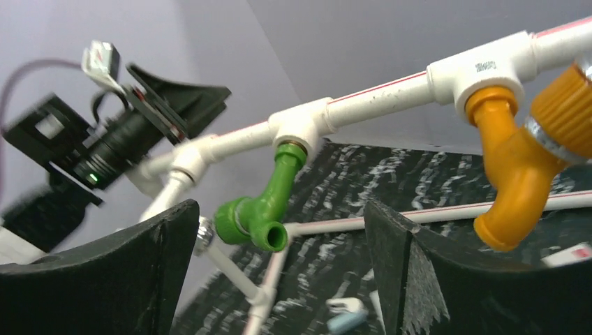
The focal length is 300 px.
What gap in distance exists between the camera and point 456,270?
67 mm

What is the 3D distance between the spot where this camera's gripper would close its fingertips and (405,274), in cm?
6.9

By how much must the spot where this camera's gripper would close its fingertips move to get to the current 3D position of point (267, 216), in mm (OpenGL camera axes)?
(-13, -15, -66)

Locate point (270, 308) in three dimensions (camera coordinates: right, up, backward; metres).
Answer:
(-0.053, -0.281, -0.613)

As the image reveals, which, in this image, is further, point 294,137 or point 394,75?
point 394,75

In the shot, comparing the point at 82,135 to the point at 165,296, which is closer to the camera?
the point at 165,296

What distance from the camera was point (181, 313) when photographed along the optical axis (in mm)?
728

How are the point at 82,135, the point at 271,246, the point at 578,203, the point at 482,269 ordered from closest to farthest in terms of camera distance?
1. the point at 482,269
2. the point at 271,246
3. the point at 82,135
4. the point at 578,203

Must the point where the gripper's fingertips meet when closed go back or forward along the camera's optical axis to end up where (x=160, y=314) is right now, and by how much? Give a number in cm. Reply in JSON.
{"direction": "back", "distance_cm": 4.3}

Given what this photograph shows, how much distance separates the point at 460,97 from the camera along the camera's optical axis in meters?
0.194

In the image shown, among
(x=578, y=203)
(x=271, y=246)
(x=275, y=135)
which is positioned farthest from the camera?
(x=578, y=203)

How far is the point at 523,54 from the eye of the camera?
188 millimetres

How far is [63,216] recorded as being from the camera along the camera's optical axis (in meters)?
0.336

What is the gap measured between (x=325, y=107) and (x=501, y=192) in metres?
0.156

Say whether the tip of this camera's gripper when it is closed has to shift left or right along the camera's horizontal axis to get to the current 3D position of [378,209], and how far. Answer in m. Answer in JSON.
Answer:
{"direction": "right", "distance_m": 0.043}

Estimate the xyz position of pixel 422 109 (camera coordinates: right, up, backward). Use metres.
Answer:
(0.290, 0.142, -0.697)

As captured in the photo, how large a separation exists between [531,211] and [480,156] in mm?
603

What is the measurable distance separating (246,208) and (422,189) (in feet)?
1.760

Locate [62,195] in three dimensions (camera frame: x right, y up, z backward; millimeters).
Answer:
(-261, -28, -334)

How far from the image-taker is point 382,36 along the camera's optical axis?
0.635 m

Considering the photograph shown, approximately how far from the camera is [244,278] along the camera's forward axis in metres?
0.570

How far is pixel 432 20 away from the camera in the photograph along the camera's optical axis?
1.809 feet

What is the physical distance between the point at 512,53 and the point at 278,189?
18.0 centimetres

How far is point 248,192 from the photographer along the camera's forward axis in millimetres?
890

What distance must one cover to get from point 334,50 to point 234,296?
0.628m

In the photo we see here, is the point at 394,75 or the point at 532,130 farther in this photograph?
the point at 394,75

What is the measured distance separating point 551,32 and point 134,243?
0.257m
